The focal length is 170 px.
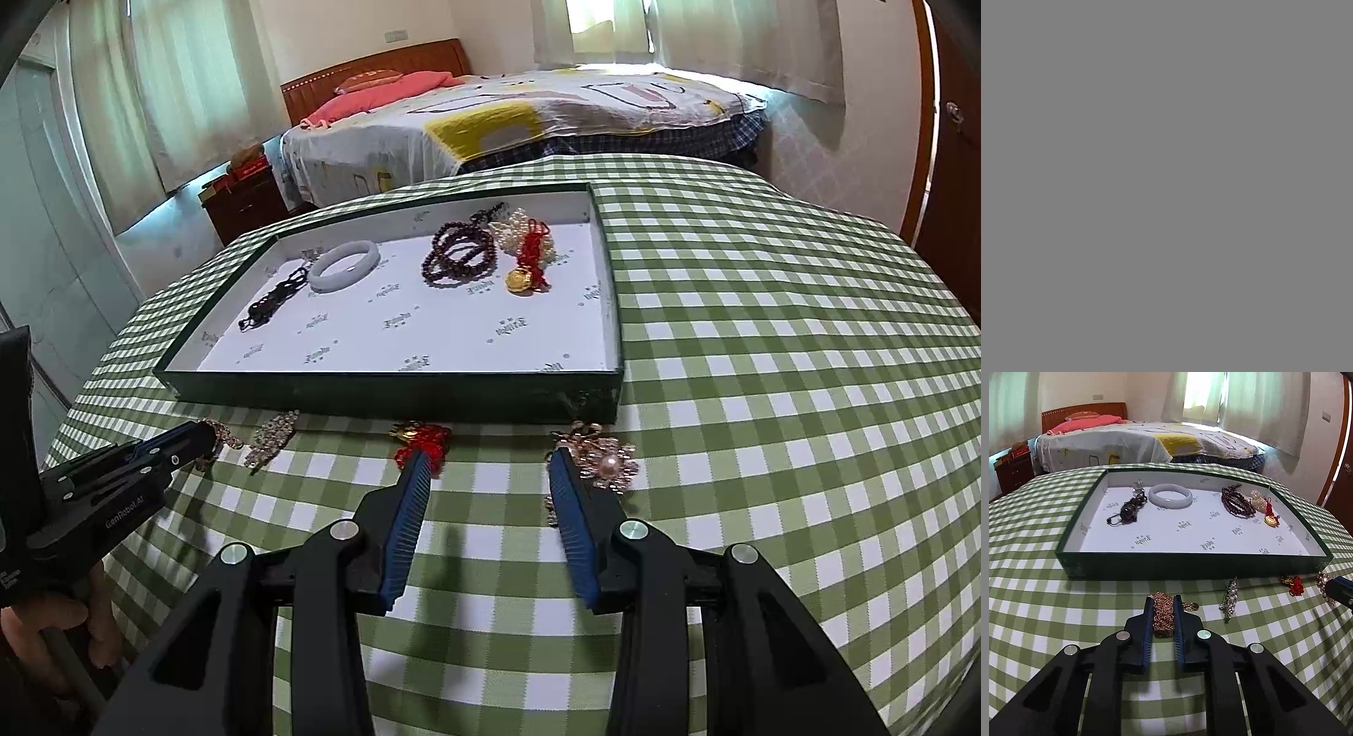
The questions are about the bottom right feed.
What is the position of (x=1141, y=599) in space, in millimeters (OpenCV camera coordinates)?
(-24, 38, 138)

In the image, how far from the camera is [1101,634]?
0.111m

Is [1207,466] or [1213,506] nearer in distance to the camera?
[1213,506]

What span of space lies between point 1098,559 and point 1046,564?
7.9 centimetres

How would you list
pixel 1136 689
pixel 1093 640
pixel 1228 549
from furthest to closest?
pixel 1228 549
pixel 1093 640
pixel 1136 689

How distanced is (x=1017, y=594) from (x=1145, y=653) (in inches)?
5.94

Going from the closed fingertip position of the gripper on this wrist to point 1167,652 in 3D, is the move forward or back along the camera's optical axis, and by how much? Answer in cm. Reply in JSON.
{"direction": "back", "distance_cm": 2.0}

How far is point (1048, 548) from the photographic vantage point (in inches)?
6.51

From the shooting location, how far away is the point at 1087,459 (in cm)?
72.0

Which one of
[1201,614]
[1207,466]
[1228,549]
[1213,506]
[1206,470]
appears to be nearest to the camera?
[1201,614]

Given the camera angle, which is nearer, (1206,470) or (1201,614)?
(1201,614)

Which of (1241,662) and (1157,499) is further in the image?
(1157,499)

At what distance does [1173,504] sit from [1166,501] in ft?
0.034

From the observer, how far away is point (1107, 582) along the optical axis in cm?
14.6

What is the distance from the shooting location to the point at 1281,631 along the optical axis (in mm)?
124

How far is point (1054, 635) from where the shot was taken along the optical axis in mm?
102

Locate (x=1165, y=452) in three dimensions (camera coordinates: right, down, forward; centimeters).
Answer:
(-1.4, -32.8, 48.3)

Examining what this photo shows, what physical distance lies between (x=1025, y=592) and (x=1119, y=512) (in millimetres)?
156

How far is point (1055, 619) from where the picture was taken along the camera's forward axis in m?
0.111

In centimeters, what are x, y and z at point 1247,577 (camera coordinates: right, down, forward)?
(7.9, 2.3, 16.4)

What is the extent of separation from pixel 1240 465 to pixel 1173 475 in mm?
1027

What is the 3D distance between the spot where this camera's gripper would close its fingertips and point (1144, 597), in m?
0.019

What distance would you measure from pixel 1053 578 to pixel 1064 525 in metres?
0.091

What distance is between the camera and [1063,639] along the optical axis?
0.101 metres

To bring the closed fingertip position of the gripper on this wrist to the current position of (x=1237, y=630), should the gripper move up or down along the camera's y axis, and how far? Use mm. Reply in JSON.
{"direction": "down", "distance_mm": 24}

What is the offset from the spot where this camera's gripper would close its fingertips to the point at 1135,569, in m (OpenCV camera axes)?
(-0.024, -0.026, 0.008)

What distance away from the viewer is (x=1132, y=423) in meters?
1.836
